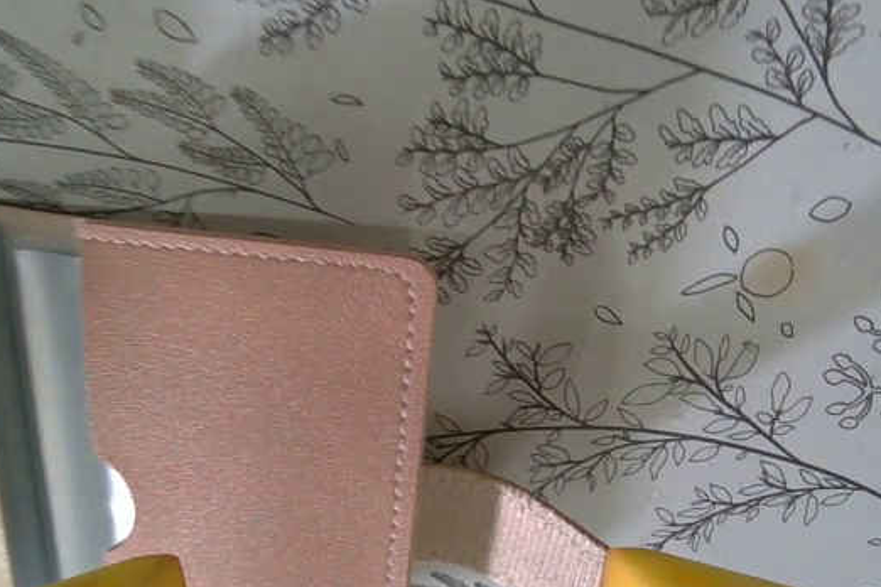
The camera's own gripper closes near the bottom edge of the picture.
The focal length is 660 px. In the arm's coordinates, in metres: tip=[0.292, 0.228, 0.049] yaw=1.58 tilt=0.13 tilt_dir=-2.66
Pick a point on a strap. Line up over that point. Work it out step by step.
Strap: at (480, 523)
Spot straight below the gripper: (399, 502)
Gap right in the picture ≈ 0.016 m
Gap up in the picture ≈ -0.014 m
Picture right, in the arm's axes = (cos(yaw), sin(yaw)) = (cos(1.58), sin(1.58)) = (-0.009, 1.000)
Picture up, in the arm's axes = (-sin(yaw), cos(yaw)) = (-1.000, -0.009)
Move = gap right × picture right + gap up × picture up = 0.016 × (-0.009, 1.000) + (-0.014) × (-1.000, -0.009) = (0.014, 0.016) m
Target = tip + move = (0.292, 0.228) + (0.014, 0.016) = (0.306, 0.244) m
Distance to move = √(0.014² + 0.016²) = 0.021 m
Lined up before moving (within 0.02 m)? 0.021 ≥ 0.02, so no
